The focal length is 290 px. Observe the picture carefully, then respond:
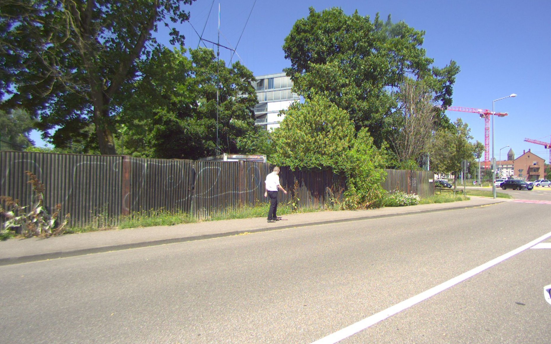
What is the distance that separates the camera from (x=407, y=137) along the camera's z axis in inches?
807

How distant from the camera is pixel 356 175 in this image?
14.9 m

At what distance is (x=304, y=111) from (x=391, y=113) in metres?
8.33

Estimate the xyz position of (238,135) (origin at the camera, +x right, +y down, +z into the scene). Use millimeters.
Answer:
(-3562, -3391, 28185)

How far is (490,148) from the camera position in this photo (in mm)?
30400

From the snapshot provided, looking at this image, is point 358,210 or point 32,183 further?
point 358,210

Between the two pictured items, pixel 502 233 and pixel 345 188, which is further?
pixel 345 188

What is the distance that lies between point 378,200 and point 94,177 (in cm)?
1286

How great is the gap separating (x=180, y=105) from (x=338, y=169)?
21.9 m

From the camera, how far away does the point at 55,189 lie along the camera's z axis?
7.75 meters

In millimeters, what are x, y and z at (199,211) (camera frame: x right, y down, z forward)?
(-2648, 1322, 10054)

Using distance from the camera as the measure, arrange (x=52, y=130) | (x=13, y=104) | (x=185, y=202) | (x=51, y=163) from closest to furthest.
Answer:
(x=51, y=163)
(x=185, y=202)
(x=13, y=104)
(x=52, y=130)

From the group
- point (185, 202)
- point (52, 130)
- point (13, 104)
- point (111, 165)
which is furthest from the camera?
point (52, 130)

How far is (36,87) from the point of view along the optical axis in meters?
14.3

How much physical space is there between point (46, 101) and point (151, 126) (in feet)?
48.6

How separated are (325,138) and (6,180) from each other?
45.1 feet

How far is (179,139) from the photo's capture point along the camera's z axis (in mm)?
29029

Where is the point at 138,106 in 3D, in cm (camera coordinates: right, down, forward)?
(-693, -318, 1468)

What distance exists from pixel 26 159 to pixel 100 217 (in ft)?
7.38

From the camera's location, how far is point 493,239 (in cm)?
705

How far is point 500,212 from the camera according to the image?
13.2 m

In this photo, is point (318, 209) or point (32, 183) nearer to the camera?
point (32, 183)

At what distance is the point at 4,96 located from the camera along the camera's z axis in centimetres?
1360
